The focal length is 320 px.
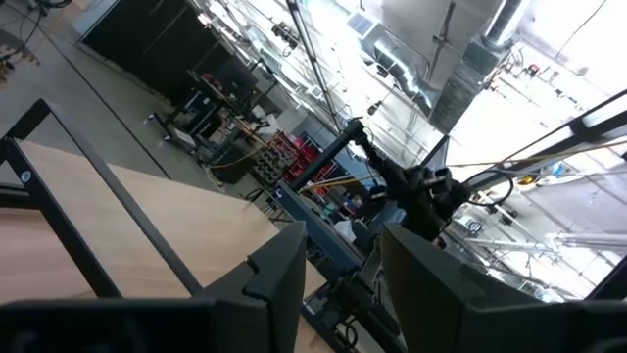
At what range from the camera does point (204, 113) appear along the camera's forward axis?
14.342ft

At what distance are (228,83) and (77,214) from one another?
15.072ft

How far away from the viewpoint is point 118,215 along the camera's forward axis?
0.758ft

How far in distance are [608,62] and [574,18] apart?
1.331 ft

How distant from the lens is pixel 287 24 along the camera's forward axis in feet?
14.754

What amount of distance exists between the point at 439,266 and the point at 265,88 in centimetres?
471.7

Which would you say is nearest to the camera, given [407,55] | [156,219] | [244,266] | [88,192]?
[244,266]

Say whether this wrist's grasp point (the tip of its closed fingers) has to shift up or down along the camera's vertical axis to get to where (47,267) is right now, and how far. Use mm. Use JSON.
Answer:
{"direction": "down", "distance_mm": 74}

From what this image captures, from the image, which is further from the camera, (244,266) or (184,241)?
(184,241)

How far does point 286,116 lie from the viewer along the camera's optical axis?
4.565 meters

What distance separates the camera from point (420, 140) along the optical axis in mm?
4490

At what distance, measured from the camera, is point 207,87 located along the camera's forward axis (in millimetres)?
4397

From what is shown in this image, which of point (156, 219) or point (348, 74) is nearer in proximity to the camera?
point (156, 219)

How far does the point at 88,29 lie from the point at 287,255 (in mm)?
5052

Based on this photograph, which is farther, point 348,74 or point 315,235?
point 348,74

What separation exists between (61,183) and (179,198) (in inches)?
5.47

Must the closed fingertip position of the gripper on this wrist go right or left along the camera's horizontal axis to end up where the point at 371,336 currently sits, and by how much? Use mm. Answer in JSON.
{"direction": "right", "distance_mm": 177}

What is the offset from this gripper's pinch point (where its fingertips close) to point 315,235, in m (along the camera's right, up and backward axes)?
(-0.011, -0.181, -1.025)

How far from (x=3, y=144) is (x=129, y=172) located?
0.102m

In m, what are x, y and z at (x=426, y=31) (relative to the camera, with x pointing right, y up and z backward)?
(1.145, 1.532, -3.270)

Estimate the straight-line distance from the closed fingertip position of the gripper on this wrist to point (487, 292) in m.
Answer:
0.054

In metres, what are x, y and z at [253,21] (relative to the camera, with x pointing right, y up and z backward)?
(-0.898, 2.258, -4.499)

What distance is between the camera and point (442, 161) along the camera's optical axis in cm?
115.8

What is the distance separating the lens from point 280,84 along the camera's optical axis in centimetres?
458.0

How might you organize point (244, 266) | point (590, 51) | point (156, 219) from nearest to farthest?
point (244, 266), point (156, 219), point (590, 51)

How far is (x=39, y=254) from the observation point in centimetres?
33.8

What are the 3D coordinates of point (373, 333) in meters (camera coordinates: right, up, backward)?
(0.194, -0.519, -1.065)
